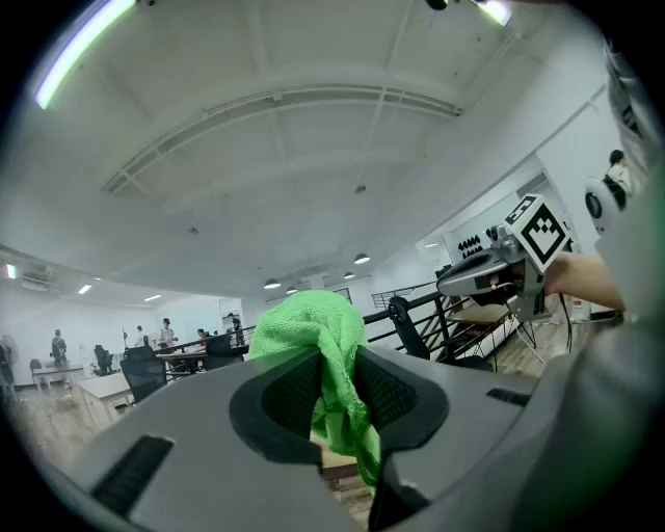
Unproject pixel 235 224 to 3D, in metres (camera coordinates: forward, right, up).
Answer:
(3.303, -2.344, 0.988)

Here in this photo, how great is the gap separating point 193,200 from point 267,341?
3724 mm

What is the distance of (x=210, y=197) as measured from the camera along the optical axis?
2451 mm

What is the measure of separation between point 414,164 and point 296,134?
8.344ft

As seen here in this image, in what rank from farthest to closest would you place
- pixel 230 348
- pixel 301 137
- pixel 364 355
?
pixel 301 137
pixel 230 348
pixel 364 355

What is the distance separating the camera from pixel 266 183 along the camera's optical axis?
2655 mm

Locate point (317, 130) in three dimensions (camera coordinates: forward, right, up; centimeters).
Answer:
(199.7, -26.2, 213.7)

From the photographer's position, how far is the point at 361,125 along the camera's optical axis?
80.05 inches

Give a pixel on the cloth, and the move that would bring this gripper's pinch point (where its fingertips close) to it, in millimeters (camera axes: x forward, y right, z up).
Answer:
[323,347], offset (-14, -15, 0)

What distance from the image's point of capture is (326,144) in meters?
2.270

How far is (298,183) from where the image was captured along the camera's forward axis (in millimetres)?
2867

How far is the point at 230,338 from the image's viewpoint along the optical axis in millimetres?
1159

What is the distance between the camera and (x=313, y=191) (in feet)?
10.329

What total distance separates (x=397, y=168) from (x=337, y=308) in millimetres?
3850

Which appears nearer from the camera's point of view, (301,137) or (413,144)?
(301,137)

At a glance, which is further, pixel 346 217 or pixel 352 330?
pixel 346 217

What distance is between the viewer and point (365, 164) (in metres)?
2.779

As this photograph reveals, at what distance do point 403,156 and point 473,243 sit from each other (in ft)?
11.189
